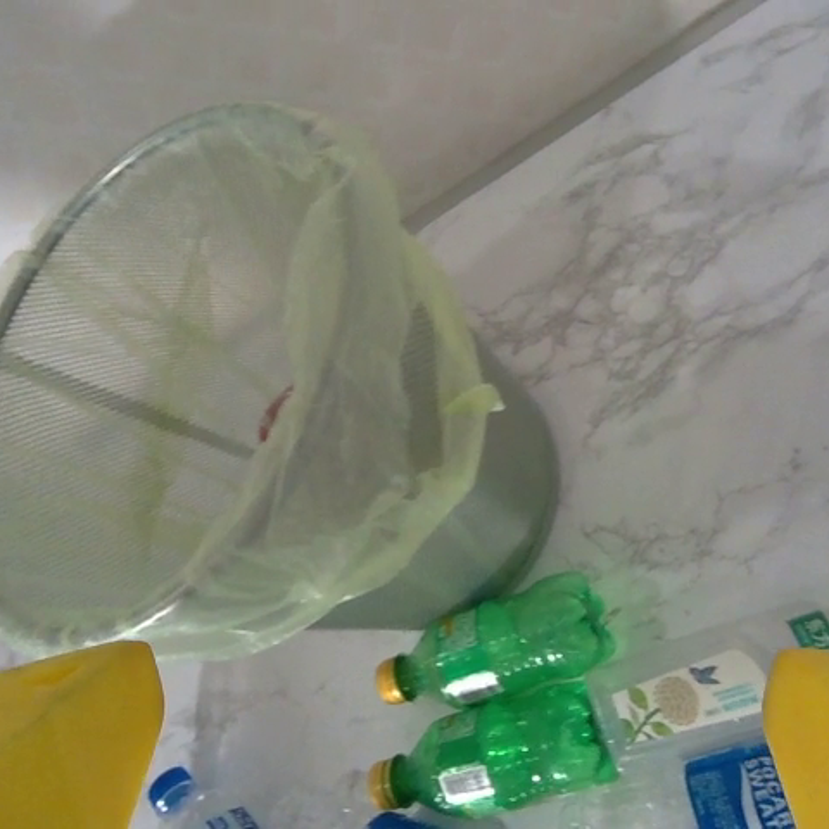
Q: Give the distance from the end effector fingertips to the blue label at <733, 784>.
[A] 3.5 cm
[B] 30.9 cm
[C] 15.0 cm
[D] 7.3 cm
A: [B]
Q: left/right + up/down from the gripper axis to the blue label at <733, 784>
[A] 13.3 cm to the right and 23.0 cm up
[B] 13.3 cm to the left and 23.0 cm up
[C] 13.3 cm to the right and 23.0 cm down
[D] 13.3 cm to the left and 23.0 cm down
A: [C]
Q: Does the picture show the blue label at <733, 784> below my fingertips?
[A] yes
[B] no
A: [A]
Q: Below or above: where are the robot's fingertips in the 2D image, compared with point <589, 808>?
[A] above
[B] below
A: [A]
